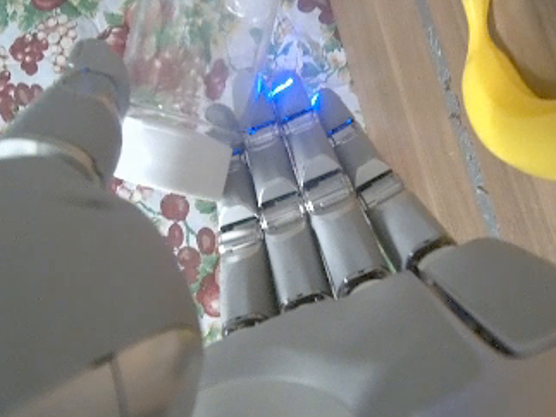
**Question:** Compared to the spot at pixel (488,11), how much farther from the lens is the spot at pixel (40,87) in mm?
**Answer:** About 353 millimetres.

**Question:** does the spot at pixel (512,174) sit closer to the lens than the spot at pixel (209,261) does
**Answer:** Yes.

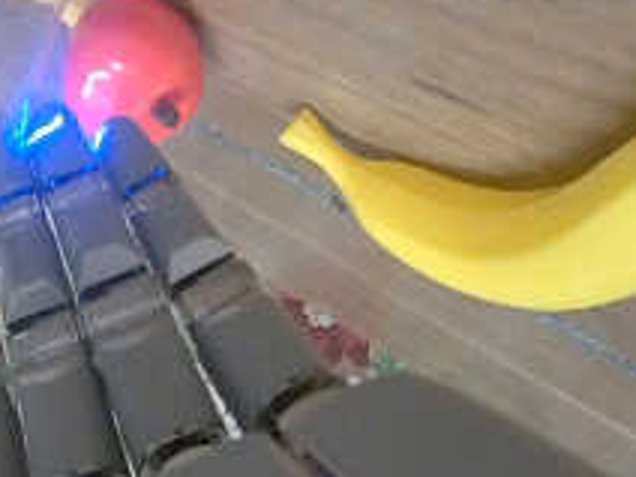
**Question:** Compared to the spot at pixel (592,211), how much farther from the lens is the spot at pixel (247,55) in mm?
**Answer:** About 82 millimetres.

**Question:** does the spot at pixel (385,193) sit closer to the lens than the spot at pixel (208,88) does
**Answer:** Yes.

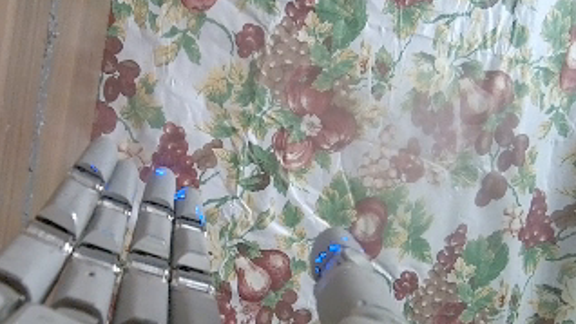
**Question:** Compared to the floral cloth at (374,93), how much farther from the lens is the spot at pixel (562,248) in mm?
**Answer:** About 101 millimetres.

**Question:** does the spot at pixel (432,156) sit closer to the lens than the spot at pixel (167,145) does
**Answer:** No.

